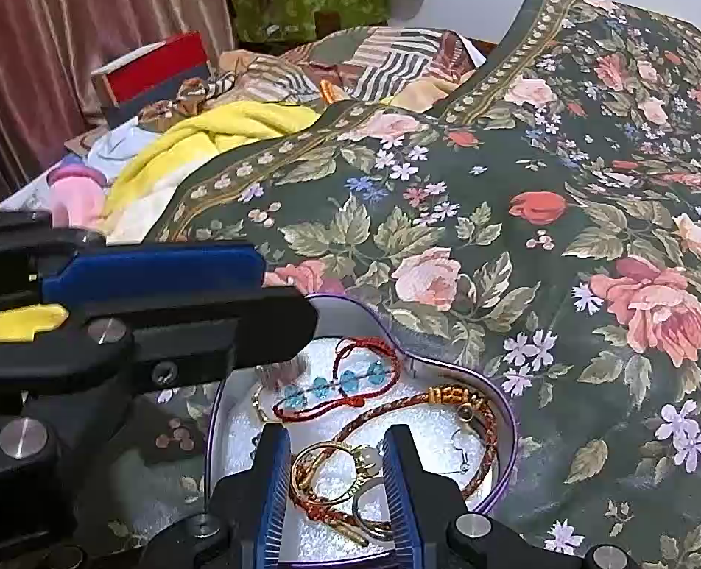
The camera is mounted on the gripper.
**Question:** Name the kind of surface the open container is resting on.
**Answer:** A bed with a floral cover

**Question:** Tell me if point (208, 31) is farther away than point (320, 517). Yes or no?
**Answer:** Yes

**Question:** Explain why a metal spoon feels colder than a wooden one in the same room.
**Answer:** Metal conducts heat away from your hand faster than wood does.

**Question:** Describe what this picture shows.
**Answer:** A black and blue gripper reaches into an open container of jewelry, with rings and red cords inside, while folded cloths and other items lie in the background.

**Question:** Find the distance between the dark green floral cover at (674, 253) and the camera. No need to be exact. Reply in plain English.
**Answer:** The dark green floral cover at (674, 253) sits 185 mm from the camera.

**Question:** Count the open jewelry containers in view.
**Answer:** Just one

